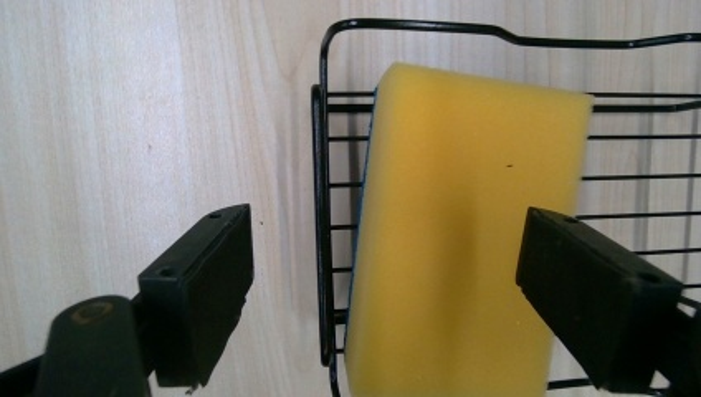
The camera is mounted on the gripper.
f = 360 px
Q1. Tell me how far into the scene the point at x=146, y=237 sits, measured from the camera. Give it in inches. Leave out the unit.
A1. 6.6

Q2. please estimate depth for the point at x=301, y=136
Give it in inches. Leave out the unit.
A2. 6.8

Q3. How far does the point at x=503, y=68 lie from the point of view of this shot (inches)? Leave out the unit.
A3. 7.1

